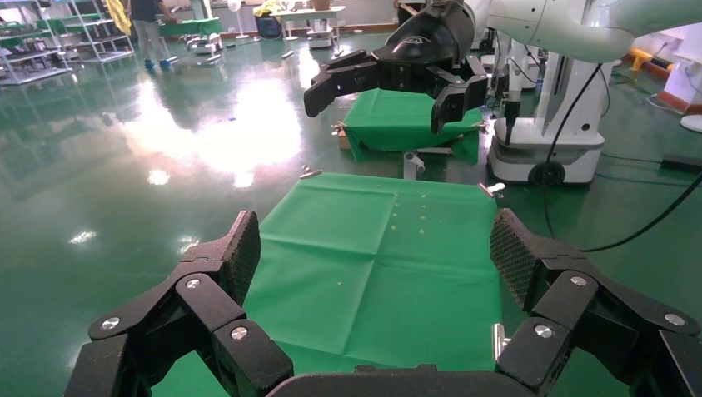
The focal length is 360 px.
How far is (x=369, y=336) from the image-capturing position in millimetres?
663

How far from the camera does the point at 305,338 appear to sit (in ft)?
2.150

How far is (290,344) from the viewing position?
644 millimetres

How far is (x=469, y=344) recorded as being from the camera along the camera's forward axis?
2.135 feet

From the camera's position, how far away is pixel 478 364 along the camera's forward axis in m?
0.614

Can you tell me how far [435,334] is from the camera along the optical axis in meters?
0.669
